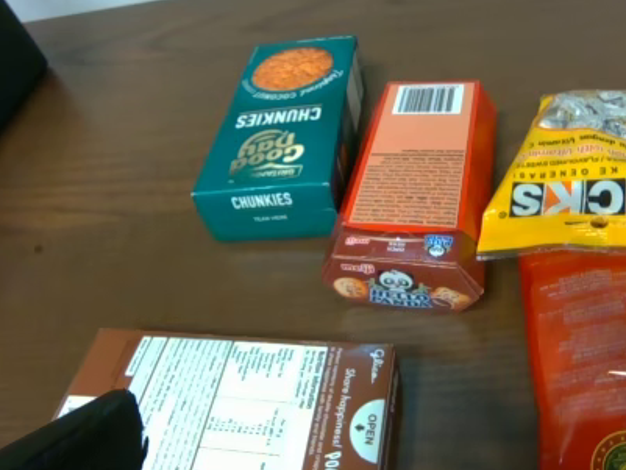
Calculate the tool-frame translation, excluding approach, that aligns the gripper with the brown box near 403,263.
right 10 millimetres, down 33 millimetres
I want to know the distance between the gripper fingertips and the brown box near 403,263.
140 millimetres
